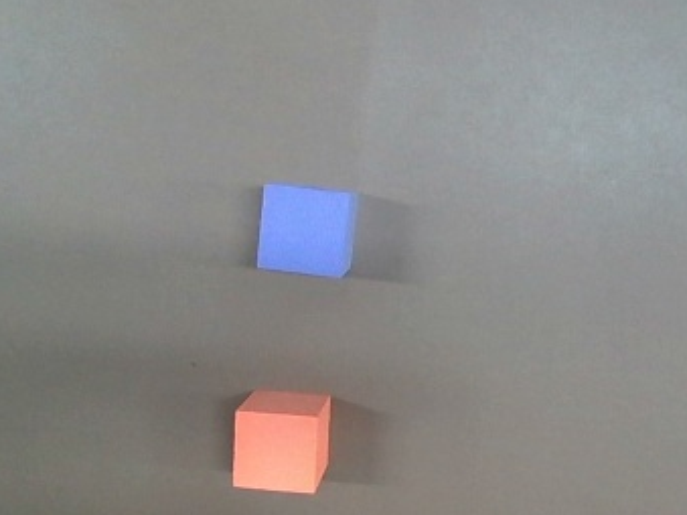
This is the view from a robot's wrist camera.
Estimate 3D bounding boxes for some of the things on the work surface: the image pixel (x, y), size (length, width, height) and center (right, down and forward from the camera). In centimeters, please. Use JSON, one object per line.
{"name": "orange cube", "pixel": [280, 436], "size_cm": [6.9, 6.5, 5.8], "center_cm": [-4.2, 13.7, 60.6]}

